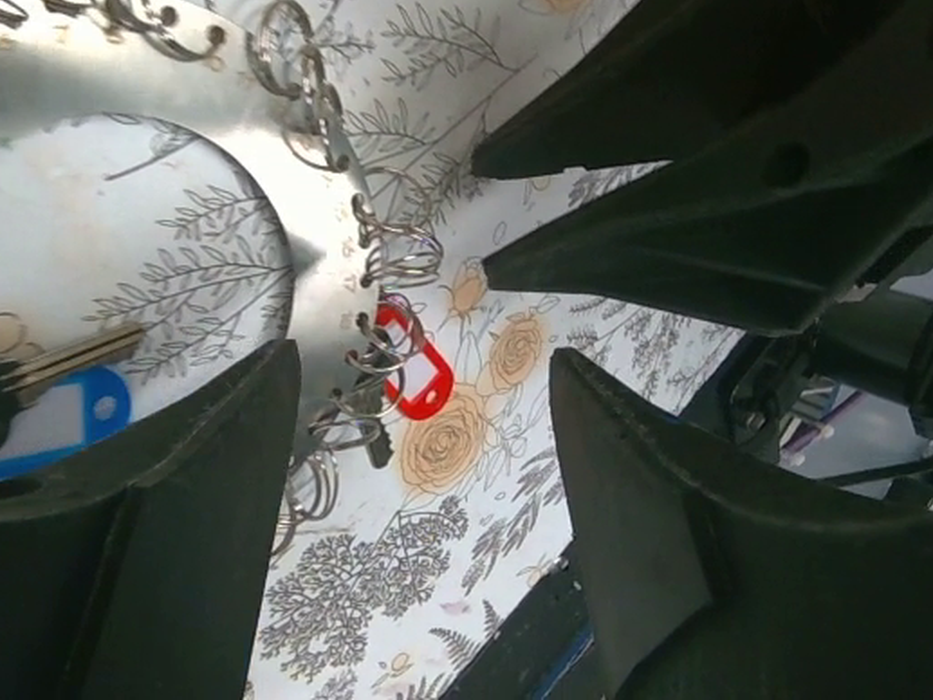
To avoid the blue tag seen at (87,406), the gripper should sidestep right.
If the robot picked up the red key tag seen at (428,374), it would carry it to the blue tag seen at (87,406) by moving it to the left in the frame.
